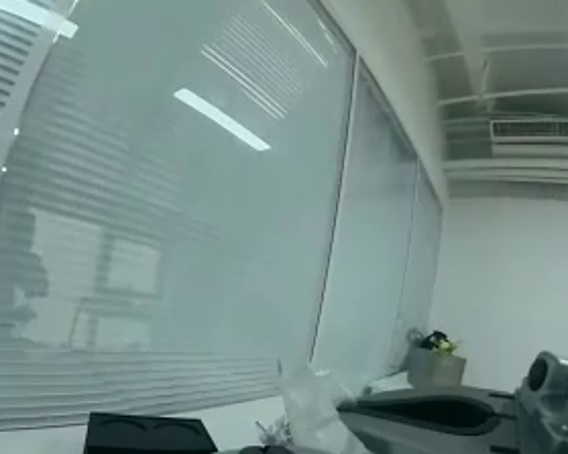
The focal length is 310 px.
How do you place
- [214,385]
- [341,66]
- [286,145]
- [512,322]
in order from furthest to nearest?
1. [512,322]
2. [341,66]
3. [286,145]
4. [214,385]

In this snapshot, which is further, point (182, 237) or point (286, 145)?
point (286, 145)

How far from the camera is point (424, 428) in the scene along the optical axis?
5.00 inches

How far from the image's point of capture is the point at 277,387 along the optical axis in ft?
3.086

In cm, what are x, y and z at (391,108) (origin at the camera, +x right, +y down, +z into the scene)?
(60.7, -68.1, 173.7)

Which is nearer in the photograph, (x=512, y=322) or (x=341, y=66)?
(x=341, y=66)

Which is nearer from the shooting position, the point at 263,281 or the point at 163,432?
the point at 163,432

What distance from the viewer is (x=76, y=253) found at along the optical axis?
497mm

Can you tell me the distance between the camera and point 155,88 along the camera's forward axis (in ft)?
2.119

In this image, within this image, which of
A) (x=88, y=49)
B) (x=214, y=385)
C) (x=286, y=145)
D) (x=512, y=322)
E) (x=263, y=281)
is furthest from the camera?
(x=512, y=322)

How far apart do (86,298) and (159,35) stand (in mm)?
603

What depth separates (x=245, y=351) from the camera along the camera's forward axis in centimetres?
82.5

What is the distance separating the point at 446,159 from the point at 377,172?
177.1 centimetres

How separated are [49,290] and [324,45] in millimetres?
1264

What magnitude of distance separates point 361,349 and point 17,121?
5.103 ft

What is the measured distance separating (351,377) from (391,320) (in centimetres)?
56.3

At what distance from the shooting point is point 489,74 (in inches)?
94.43

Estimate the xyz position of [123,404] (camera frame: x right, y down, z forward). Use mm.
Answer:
(-346, 368, 528)

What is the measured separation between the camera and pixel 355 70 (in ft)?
4.549

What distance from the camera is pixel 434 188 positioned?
2.495 meters

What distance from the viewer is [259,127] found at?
0.902 meters

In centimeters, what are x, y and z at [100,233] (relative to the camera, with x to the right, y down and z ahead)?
(-35.0, -0.1, 53.8)

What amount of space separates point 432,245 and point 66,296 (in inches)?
106.00
